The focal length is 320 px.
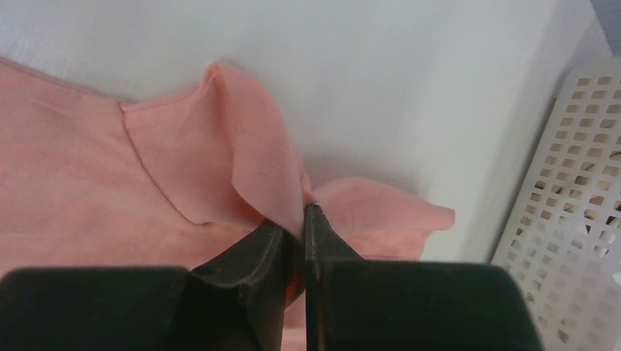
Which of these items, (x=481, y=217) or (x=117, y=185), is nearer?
(x=117, y=185)

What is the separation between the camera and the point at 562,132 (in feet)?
0.803

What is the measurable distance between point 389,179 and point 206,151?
0.116m

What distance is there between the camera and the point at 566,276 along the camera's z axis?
22.4 centimetres

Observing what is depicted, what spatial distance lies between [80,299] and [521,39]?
28.5cm

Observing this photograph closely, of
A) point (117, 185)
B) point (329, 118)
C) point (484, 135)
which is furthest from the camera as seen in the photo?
point (484, 135)

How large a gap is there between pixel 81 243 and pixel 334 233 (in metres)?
0.107

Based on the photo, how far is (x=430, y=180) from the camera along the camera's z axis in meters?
0.221

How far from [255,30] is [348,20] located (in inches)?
1.98

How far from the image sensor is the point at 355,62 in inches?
6.54

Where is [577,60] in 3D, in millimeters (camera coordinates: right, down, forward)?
(232, -98, 267)

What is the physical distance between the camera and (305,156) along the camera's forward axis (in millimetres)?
167

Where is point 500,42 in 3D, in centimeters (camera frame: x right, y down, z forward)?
(13.5, -9.1, 21.6)

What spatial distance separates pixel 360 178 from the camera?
0.180 meters

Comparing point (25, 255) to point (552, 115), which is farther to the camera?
point (552, 115)

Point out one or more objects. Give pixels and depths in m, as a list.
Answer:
- pink cloth (257, 161): 0.149 m
- basket (572, 205): 0.235 m

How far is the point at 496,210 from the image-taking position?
27.3 cm

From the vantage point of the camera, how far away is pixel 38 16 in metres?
0.104
